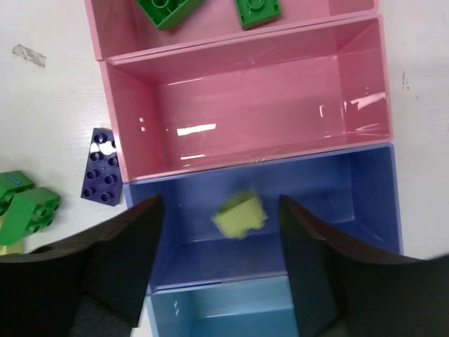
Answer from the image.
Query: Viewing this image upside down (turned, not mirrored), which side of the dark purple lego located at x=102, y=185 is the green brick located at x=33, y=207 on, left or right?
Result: right
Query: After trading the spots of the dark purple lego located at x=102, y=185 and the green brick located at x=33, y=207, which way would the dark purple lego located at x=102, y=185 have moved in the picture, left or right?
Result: left
